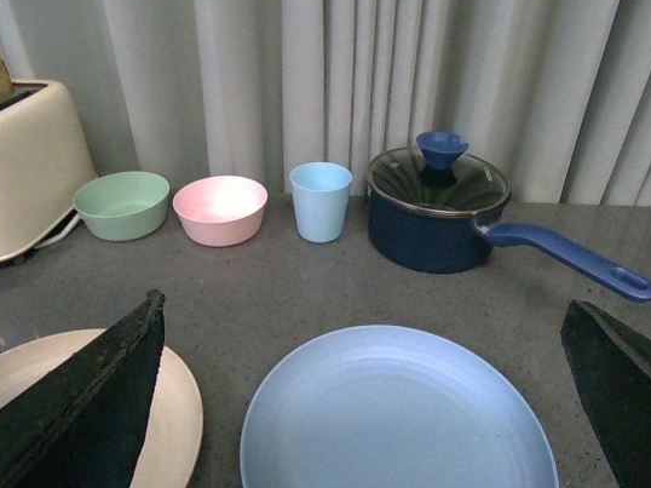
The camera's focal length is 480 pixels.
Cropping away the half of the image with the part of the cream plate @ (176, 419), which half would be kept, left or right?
right

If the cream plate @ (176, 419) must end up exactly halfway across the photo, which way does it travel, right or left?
right

